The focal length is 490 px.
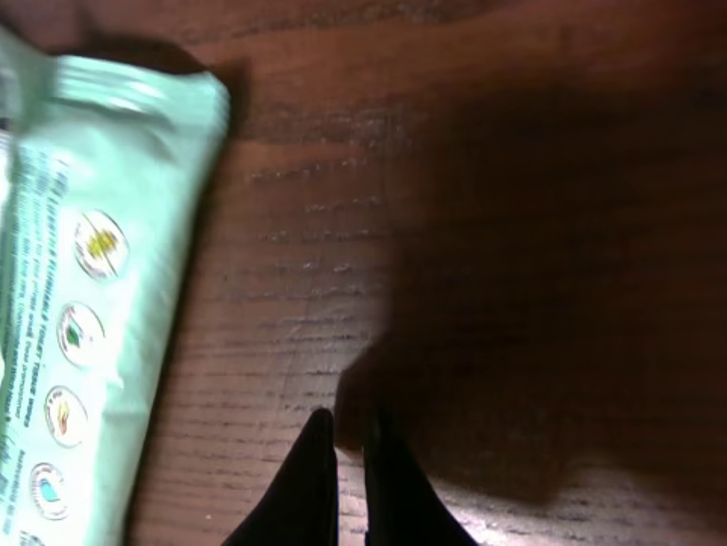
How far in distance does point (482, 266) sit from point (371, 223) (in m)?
0.02

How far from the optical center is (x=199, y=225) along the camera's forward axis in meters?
0.10

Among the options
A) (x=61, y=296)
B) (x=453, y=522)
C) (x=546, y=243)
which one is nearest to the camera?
(x=453, y=522)

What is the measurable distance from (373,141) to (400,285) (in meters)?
0.03

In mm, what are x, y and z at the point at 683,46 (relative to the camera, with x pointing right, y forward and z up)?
(47, 74, 34)

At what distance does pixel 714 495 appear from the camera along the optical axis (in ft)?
0.27

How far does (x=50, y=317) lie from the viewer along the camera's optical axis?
0.11 meters

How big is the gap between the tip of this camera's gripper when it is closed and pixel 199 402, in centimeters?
3.7

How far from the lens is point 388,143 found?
3.51 inches

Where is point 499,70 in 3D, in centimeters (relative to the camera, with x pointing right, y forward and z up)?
(2.2, 8.2, 3.3)

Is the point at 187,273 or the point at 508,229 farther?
the point at 187,273

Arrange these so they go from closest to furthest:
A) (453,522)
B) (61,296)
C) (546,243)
(453,522), (546,243), (61,296)

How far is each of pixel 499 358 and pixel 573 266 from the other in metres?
0.02

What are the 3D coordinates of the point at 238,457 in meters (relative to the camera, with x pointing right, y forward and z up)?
(-0.028, 0.109, -0.041)

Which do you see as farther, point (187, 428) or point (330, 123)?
point (187, 428)

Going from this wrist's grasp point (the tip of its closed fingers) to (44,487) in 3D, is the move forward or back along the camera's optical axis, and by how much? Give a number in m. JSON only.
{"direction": "forward", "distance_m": 0.021}

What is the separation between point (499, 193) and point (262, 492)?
8.1 cm

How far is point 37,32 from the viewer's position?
0.361ft

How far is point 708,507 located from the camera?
0.08 m

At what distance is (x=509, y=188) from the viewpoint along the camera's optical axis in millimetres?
84

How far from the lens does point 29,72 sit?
0.10 meters

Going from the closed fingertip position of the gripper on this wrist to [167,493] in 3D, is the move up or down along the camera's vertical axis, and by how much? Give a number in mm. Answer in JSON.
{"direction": "down", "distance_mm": 19}

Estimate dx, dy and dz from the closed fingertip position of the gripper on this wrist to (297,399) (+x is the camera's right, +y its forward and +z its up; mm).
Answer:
(-10, 8, 8)

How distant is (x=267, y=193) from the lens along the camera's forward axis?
98 millimetres

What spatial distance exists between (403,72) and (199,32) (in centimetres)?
4.4

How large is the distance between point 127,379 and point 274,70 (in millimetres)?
74
